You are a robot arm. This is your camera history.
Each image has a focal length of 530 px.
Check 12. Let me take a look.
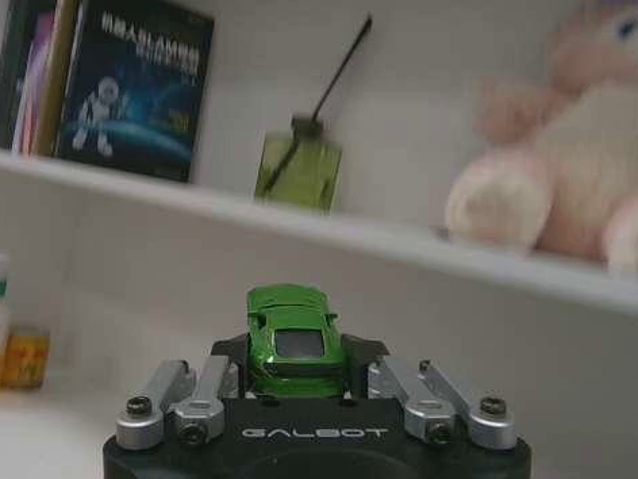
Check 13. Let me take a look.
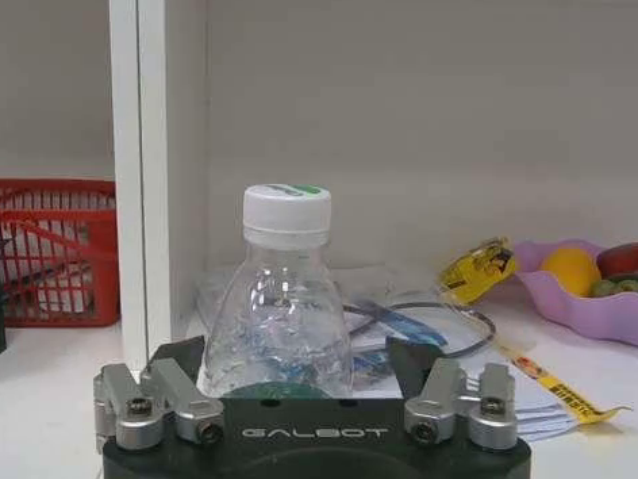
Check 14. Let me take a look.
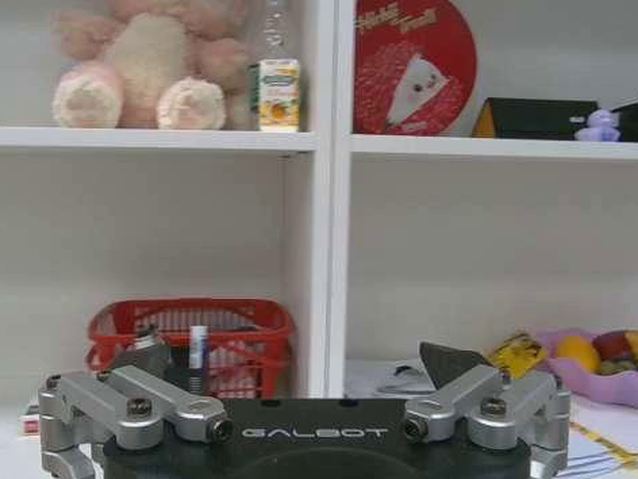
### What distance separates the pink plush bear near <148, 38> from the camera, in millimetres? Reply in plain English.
I'd estimate 616 mm.

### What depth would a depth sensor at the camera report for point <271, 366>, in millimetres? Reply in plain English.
Depth: 630 mm.

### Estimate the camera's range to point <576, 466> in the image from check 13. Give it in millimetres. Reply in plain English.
Its depth is about 336 mm.

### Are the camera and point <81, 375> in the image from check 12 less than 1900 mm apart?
yep

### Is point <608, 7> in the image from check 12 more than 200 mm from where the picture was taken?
yep

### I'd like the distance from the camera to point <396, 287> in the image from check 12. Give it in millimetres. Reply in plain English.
About 619 mm.

